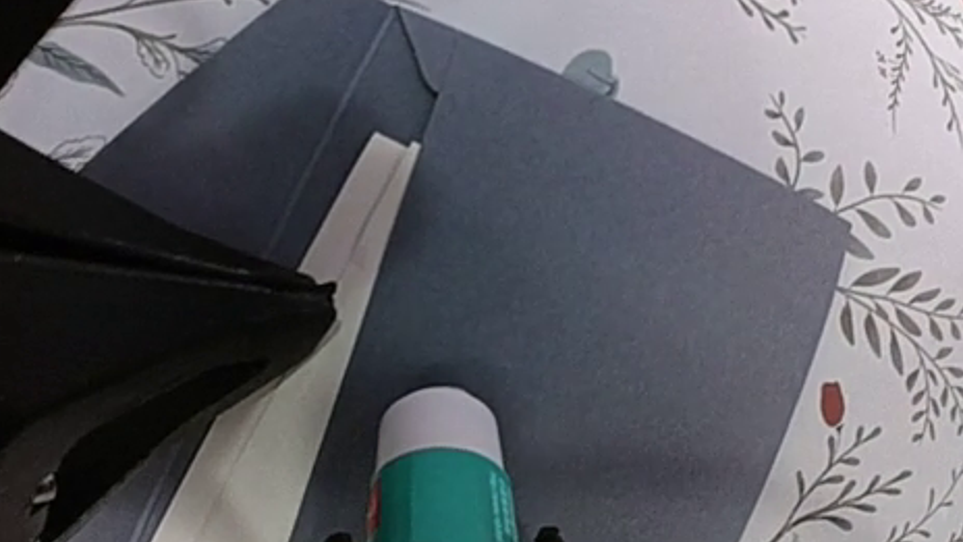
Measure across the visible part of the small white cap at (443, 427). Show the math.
True size ≈ 1.9 cm
Edge pixels: (380, 429), (496, 427)
Size in pixels = √((496 − 380)² + (429 − 427)²) = 116 px
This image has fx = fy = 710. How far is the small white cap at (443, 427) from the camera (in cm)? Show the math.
Distance = focal length × true size ÷ size in pixels = 710 × 1.9 ÷ 116 = 11.6 cm
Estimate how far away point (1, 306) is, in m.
0.061
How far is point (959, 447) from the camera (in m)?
0.125
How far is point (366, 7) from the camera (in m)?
0.146
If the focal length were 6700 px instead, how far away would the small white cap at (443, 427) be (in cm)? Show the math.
Distance = focal length × true size ÷ size in pixels = 6700 × 1.9 ÷ 116 = 109.7 cm
